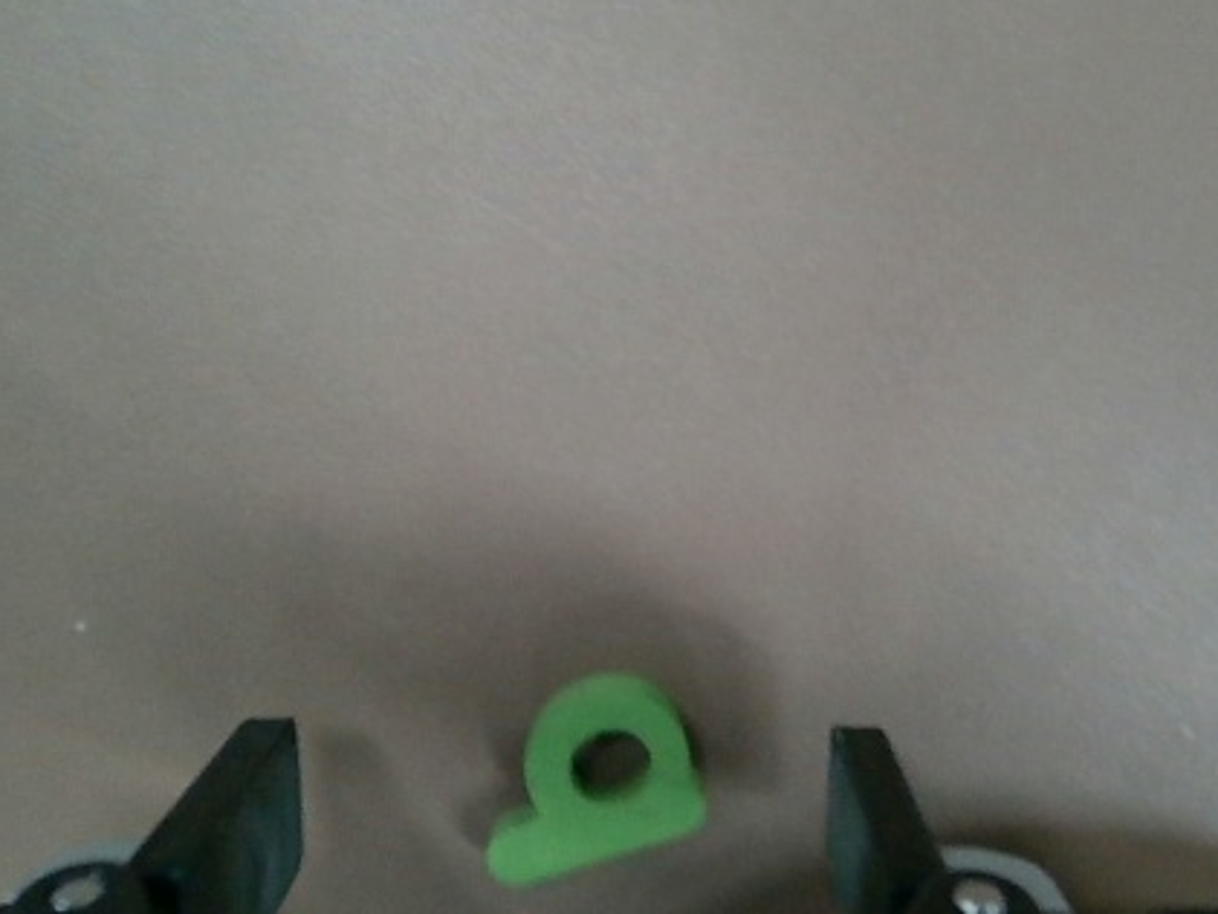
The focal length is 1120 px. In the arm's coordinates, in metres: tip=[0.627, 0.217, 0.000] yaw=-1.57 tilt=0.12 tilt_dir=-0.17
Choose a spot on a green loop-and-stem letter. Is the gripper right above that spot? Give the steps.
Green loop-and-stem letter: at (606, 779)
Going straight down, the gripper lands at: (572, 770)
Gap right in the image ≈ 0.005 m
Gap up in the image ≈ -0.003 m
Image right, in the arm's axes = (cos(yaw), sin(yaw)) = (cos(-1.57), sin(-1.57)) = (0.001, -1.000)
Image up, in the arm's axes = (-sin(yaw), cos(yaw)) = (1.000, 0.001)
Move = gap right × image right + gap up × image up = 0.005 × (0.001, -1.000) + (-0.003) × (1.000, 0.001) = (-0.003, -0.005) m
Target = tip + move = (0.627, 0.217) + (-0.003, -0.005) = (0.624, 0.212) m
Distance to move = √((-0.003)² + (-0.005)²) = 0.006 m
Lined up (within 0.02 m)? 0.006 < 0.02, so yes
